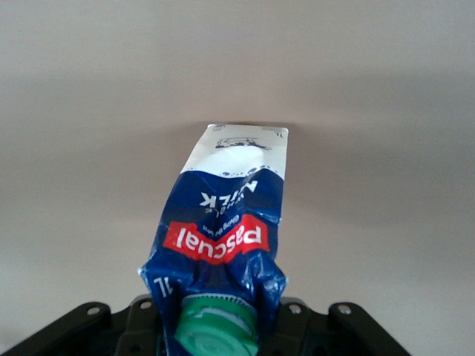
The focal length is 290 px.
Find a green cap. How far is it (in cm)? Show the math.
Position in the image: (217, 326)
Edges: (177, 325), (255, 325)
Size in the image = 255 − 177 = 78 px
Actual size ≈ 2.8 cm
Distance from the camera = focal length × actual size ÷ size in the image = 290 × 2.8 ÷ 78 = 10.4 cm
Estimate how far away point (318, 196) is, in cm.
33.8
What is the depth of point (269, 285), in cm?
10.6
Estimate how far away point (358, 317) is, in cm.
10.0
